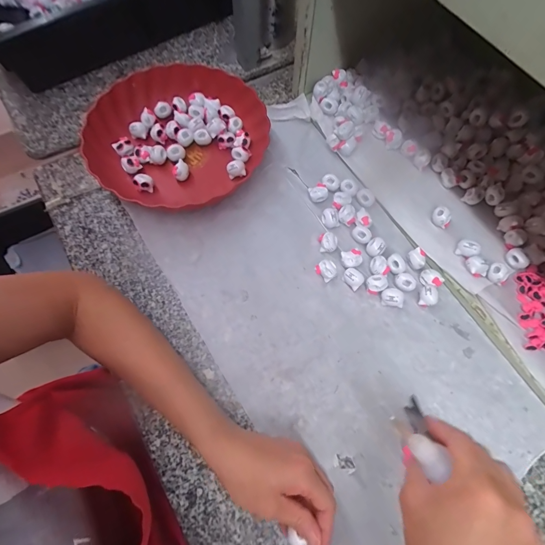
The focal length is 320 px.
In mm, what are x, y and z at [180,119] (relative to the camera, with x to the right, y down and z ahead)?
(-137, -226, 472)

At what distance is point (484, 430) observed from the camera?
347 millimetres

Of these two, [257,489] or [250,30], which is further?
[250,30]

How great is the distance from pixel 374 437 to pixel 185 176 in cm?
40.3

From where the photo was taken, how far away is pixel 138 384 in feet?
1.010

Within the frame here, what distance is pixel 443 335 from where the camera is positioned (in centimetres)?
38.2

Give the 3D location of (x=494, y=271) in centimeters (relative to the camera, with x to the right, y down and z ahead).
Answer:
(26.8, -0.1, 38.4)

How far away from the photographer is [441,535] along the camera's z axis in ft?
0.633

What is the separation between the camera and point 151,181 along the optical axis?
44.1cm

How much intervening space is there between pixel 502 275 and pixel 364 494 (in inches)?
11.38

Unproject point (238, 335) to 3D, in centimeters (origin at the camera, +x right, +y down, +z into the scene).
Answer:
(-4.1, 7.5, 37.6)

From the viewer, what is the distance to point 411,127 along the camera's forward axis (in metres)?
0.470

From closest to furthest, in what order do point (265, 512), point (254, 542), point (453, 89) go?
point (265, 512) → point (254, 542) → point (453, 89)

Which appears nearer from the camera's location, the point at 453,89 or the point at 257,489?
the point at 257,489

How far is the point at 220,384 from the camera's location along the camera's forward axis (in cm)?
35.9

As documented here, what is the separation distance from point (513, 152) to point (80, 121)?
0.639 metres

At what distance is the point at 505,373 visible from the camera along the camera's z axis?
1.213 ft

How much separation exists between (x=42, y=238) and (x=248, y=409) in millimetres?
1355

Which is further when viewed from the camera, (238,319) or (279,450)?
(238,319)

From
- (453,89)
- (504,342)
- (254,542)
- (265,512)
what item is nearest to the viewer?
(265,512)

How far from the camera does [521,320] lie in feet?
1.217

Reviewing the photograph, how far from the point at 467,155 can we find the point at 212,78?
38.9cm

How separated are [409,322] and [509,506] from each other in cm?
21.4
